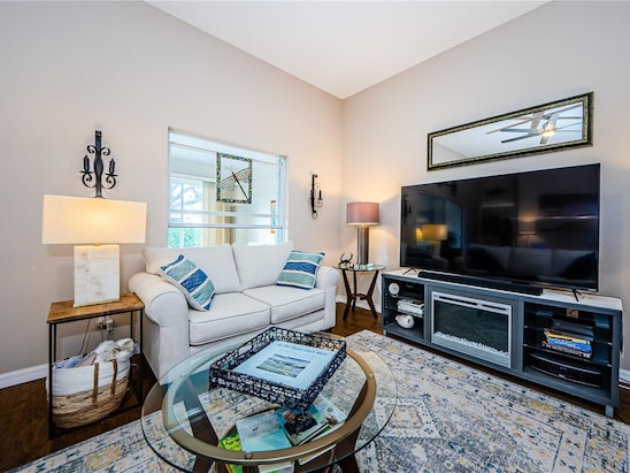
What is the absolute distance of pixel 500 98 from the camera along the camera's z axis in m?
2.50

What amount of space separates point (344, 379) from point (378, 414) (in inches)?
9.8

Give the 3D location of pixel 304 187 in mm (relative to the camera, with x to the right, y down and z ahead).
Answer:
(-135, -638, 3611)

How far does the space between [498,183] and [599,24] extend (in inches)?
51.1

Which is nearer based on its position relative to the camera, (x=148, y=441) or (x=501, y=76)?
(x=148, y=441)

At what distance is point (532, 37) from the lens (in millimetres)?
2300

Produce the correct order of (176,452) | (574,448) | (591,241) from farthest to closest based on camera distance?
(591,241)
(574,448)
(176,452)

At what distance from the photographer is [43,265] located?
201 centimetres

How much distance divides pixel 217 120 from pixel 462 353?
3.04 meters

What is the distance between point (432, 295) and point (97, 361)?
234cm

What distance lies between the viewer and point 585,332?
1.67 metres

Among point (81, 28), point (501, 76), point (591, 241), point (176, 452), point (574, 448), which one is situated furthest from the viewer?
point (501, 76)

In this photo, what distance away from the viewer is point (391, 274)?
266 centimetres

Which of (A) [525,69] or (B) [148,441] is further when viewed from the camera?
(A) [525,69]

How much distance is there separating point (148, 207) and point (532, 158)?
3296mm

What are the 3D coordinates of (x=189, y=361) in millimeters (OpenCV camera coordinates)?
(-637, 636, 1445)

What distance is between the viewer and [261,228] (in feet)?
11.0

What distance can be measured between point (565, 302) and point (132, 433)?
100 inches

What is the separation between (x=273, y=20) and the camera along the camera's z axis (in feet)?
8.29

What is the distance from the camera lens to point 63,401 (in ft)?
4.78

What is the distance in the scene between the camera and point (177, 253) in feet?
7.62

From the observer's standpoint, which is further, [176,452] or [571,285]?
[571,285]

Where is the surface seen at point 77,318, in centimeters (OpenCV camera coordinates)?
(-130, 45, 158)
